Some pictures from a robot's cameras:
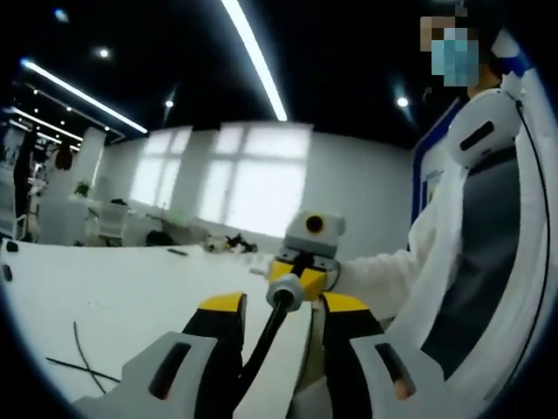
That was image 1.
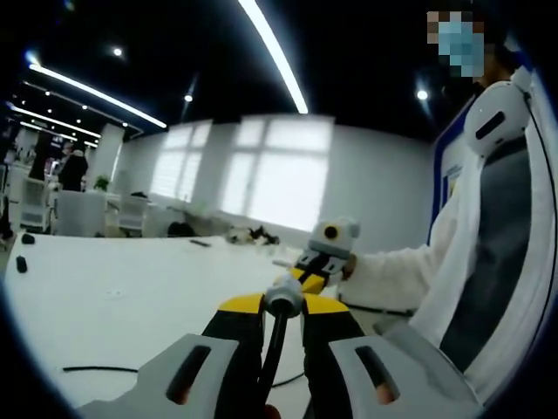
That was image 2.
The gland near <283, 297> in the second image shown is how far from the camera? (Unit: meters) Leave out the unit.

0.09

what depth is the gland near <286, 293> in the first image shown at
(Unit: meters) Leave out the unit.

0.10

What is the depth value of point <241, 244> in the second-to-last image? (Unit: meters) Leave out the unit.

1.81

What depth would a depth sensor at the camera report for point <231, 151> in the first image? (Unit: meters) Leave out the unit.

2.71

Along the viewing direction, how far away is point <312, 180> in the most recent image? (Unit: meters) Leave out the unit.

2.42

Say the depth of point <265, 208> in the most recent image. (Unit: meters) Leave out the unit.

2.59

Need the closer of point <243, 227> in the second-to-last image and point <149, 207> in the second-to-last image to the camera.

point <243, 227> in the second-to-last image

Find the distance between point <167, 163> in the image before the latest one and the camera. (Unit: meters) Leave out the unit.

2.96

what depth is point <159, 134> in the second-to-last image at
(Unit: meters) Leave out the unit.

3.14

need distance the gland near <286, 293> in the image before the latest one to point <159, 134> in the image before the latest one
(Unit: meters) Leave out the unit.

4.40

